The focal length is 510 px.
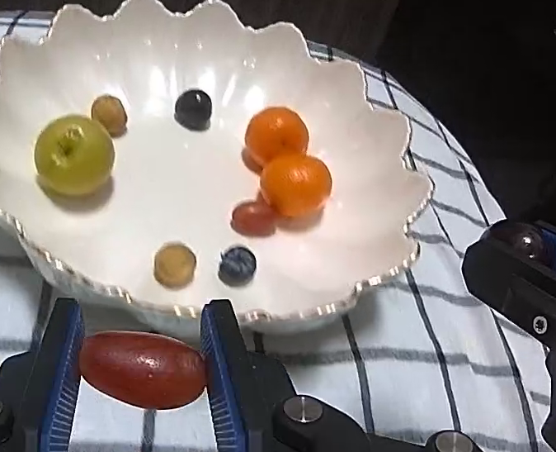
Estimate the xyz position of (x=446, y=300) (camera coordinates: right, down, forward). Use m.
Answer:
(0.120, 0.052, 0.341)

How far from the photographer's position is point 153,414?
0.23m

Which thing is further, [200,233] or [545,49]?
[545,49]

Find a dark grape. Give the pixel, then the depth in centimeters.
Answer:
(194, 107), 35.7 centimeters

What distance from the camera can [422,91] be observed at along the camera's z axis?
2.897 feet

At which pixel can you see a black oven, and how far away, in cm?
(543, 85), 62.1 cm

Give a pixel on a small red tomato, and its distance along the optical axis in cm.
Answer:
[252, 217], 31.2 cm

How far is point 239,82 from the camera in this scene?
1.291 ft

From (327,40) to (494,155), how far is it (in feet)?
1.44

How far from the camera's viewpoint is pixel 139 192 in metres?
0.31

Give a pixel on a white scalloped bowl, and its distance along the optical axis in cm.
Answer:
(346, 111), 37.5 cm

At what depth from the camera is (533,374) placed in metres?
0.32

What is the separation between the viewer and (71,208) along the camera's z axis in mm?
285

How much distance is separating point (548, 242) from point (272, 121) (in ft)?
0.73

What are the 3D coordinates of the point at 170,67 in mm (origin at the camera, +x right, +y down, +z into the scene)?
(-81, -124, 377)

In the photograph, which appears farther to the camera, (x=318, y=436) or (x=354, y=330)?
(x=354, y=330)

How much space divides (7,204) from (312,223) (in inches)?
7.63

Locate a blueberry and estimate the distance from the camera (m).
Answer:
(237, 264), 0.285 m

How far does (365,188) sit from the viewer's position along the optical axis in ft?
1.14

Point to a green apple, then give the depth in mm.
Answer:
(73, 156), 265 mm

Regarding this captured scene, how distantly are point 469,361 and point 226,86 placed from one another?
0.896 feet

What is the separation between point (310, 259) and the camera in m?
0.32

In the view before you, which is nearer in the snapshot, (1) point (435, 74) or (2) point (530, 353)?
(2) point (530, 353)
